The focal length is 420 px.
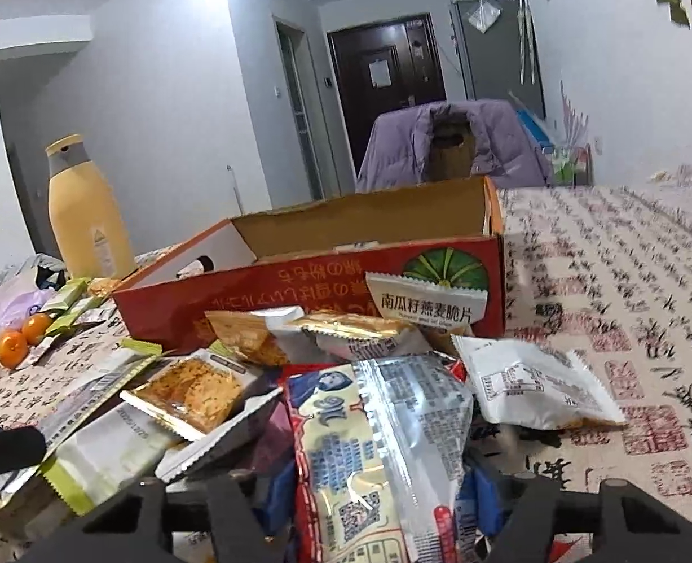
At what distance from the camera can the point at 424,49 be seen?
411.8cm

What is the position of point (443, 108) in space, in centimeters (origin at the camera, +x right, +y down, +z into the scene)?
(27.0, -52.0, 114.5)

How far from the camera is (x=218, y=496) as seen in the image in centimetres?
7.7

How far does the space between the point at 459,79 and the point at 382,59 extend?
866 millimetres

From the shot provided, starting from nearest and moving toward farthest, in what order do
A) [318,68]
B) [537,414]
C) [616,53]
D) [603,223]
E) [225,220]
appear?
[537,414], [603,223], [225,220], [616,53], [318,68]

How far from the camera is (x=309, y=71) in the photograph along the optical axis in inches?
152.00

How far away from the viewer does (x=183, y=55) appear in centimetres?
258.8

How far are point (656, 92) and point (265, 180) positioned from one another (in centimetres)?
244.9

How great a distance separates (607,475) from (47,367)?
1.836 feet

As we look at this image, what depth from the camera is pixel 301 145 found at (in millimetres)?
3584

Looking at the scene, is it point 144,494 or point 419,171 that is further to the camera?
point 419,171

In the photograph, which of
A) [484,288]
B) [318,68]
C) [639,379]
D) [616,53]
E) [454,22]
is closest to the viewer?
[639,379]

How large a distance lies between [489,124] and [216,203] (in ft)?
7.569

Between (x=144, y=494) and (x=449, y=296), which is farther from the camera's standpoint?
(x=449, y=296)

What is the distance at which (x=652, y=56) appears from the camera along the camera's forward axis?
87.3cm

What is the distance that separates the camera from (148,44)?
2.590m

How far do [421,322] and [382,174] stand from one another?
3.596 feet

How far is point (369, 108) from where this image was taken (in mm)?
4512

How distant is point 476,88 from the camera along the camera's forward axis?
8.884ft

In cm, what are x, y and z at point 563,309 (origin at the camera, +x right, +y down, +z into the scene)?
(15.7, 1.6, 27.7)

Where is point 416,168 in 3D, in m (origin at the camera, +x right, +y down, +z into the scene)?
(0.200, -0.338, 1.201)

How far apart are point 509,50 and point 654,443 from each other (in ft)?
10.187

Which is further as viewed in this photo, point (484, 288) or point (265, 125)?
point (265, 125)
